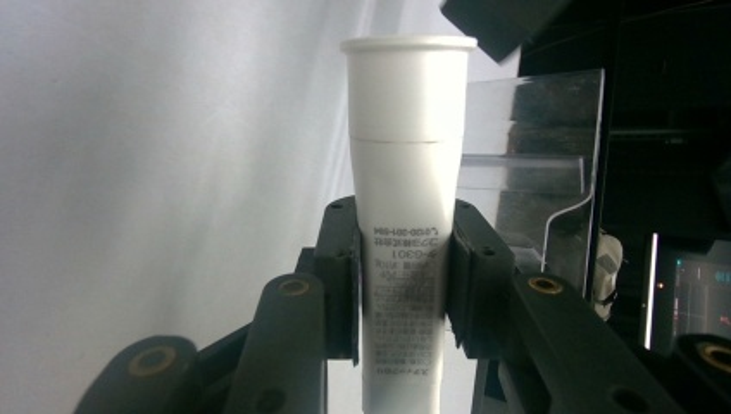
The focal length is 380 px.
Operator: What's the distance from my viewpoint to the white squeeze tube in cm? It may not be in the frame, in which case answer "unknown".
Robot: 8.0
